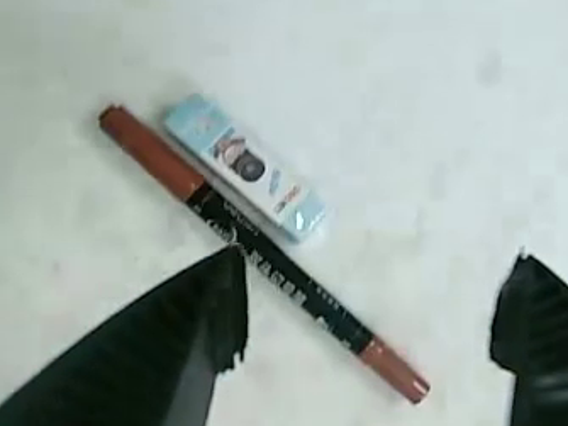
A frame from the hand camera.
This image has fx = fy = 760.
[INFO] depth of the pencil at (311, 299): 25.9cm
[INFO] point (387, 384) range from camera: 26.1cm
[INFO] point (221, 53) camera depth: 27.3cm
